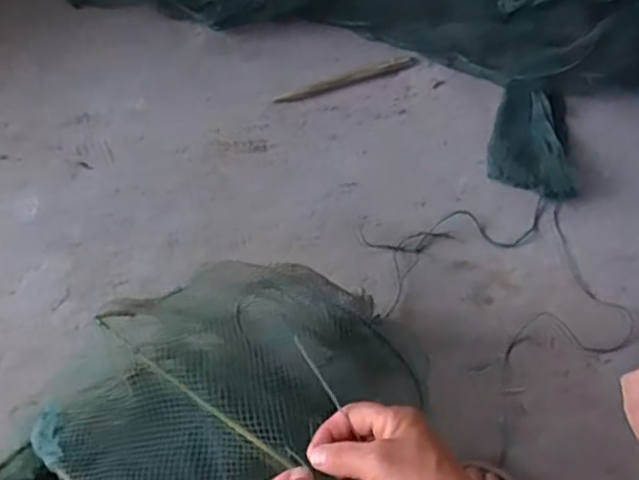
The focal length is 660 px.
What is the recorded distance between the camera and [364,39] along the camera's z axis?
961 millimetres

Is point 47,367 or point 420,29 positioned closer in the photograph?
point 47,367

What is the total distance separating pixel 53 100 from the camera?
876 millimetres

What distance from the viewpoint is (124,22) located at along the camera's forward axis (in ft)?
3.115

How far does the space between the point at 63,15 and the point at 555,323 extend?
2.589 feet

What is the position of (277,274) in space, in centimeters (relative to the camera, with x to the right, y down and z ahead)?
(-3.9, 3.2, 61.0)

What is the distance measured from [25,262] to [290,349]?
0.352 m

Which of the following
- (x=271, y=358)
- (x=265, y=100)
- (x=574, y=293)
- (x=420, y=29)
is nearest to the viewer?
(x=271, y=358)

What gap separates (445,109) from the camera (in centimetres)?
90.4

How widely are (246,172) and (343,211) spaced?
5.27 inches

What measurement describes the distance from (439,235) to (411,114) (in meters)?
0.187

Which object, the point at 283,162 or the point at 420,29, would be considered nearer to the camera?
the point at 283,162

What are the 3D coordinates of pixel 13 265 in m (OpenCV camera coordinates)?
(-0.358, 0.030, 0.766)

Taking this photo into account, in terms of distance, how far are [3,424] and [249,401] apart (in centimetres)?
28.0

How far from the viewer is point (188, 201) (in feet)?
2.669

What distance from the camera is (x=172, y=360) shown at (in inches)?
24.88

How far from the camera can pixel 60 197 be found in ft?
2.659

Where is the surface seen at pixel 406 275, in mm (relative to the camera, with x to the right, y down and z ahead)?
(104, 42, 783)

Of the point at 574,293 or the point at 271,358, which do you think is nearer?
the point at 271,358

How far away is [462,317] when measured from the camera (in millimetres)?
761

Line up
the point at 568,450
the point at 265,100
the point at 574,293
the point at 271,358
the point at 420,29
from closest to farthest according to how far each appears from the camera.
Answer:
the point at 271,358 < the point at 568,450 < the point at 574,293 < the point at 265,100 < the point at 420,29

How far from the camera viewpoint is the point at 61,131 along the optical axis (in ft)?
2.806

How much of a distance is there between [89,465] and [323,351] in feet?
0.736
